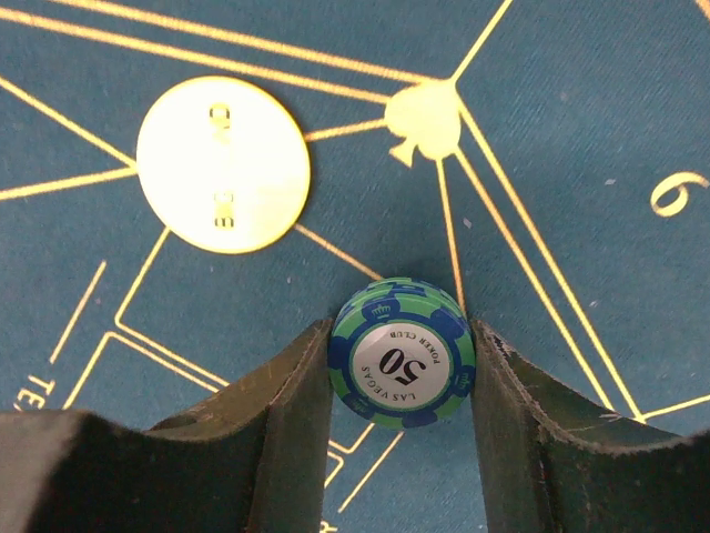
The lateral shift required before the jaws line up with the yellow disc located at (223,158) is 49mm to the left.
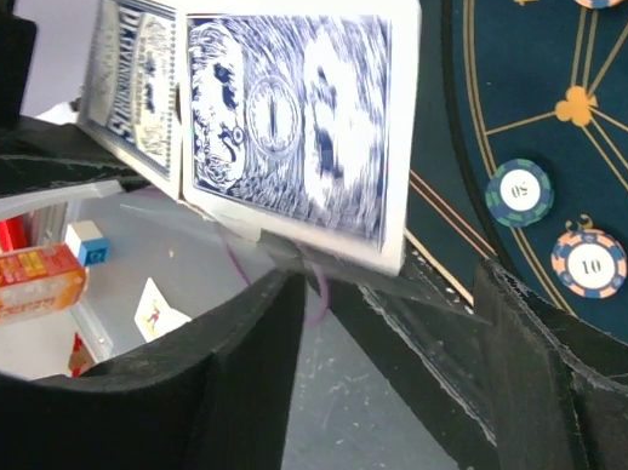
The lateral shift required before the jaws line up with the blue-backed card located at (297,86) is 21mm to the left.
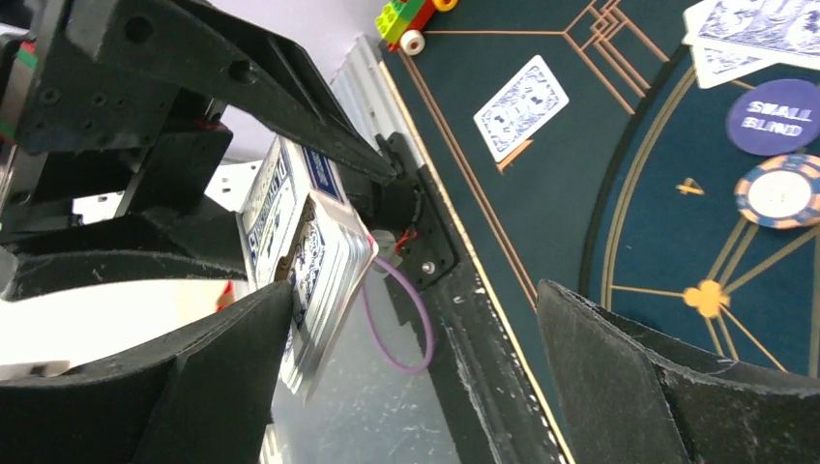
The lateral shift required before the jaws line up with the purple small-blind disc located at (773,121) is 222mm to the right.
